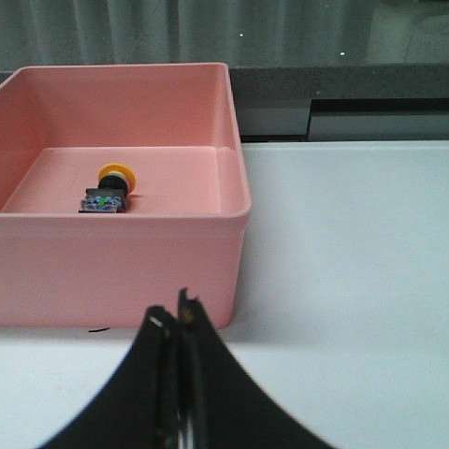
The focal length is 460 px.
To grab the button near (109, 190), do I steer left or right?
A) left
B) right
A

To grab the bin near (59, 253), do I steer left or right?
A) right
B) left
B

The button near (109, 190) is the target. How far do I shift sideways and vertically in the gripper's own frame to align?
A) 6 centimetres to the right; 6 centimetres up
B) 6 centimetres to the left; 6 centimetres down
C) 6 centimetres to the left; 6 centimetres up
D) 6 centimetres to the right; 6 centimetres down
B

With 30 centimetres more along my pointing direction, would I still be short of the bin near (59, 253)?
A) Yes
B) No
B

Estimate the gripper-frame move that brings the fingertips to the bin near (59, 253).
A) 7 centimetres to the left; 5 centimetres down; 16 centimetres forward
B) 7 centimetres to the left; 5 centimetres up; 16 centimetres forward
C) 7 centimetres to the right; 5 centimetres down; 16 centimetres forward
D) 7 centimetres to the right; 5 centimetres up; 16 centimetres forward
A

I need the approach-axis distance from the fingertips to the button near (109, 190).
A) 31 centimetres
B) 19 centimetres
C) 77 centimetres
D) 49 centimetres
A

